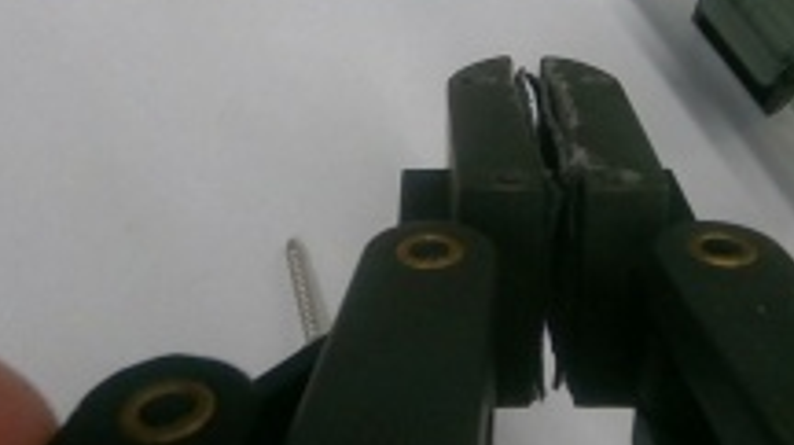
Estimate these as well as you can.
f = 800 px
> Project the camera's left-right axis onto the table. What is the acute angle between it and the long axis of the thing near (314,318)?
73°.
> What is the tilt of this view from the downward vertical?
13°.
